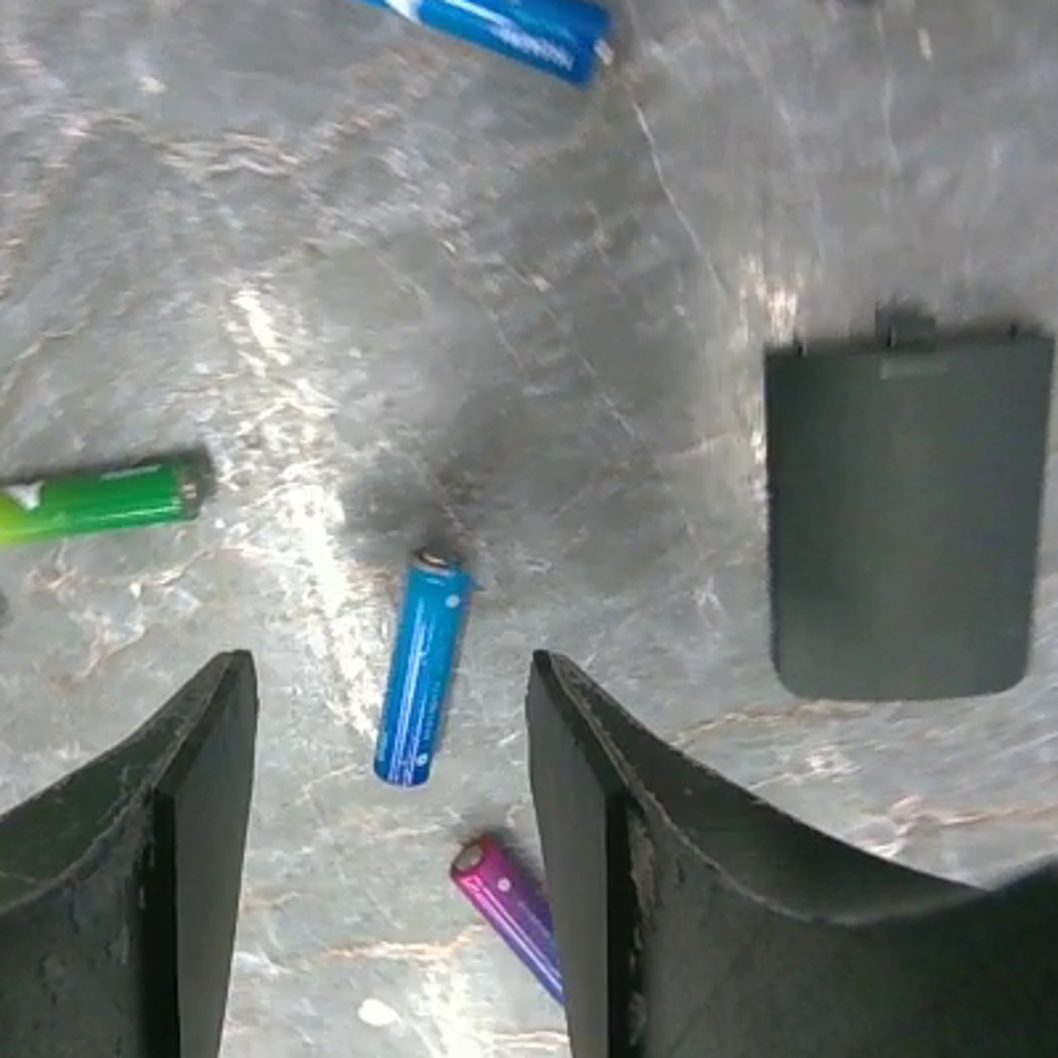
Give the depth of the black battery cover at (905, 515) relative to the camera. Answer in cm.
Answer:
The black battery cover at (905, 515) sits about 15.4 centimetres away.
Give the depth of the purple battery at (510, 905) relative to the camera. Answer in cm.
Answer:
The purple battery at (510, 905) sits about 18.8 centimetres away.
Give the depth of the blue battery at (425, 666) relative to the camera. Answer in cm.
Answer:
The blue battery at (425, 666) sits about 17.2 centimetres away.
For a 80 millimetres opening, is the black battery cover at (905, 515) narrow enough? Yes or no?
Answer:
yes
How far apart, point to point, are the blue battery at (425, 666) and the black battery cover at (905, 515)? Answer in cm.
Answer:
The distance is about 7.8 centimetres.
